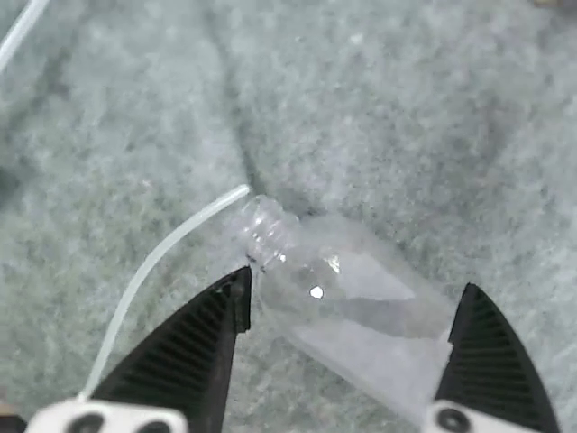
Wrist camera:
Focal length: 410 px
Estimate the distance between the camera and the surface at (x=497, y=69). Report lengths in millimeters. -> 149 mm
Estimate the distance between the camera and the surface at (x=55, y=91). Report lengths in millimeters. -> 126 mm
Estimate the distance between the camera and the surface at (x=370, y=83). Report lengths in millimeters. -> 143 mm
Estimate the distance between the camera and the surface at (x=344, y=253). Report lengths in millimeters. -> 150 mm
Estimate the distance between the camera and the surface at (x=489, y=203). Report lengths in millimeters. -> 162 mm
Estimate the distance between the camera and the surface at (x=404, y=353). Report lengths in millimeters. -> 167 mm
